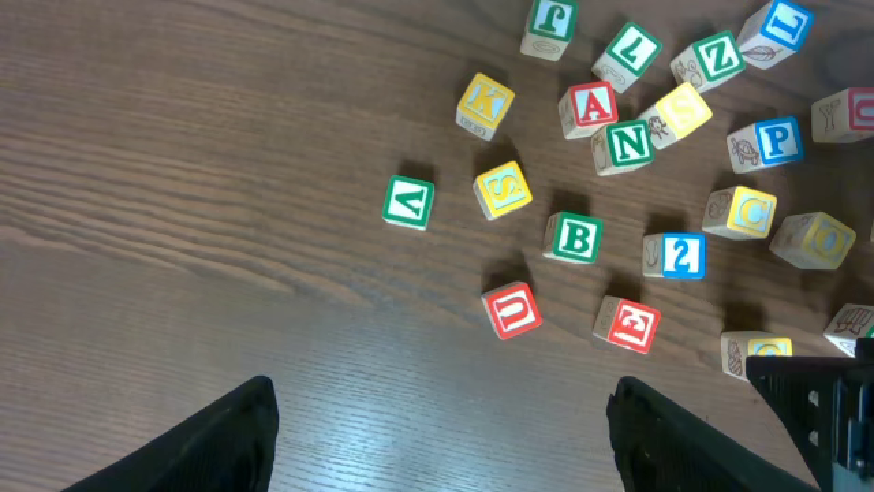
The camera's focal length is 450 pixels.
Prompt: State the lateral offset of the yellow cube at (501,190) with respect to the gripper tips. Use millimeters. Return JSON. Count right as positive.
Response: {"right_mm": 41}

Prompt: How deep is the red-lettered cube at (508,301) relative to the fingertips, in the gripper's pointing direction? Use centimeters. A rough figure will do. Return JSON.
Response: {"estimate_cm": 18}

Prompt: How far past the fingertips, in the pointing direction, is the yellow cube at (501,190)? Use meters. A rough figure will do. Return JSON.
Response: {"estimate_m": 0.21}

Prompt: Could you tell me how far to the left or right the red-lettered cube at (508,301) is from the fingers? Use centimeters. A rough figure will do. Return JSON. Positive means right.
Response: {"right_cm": 5}

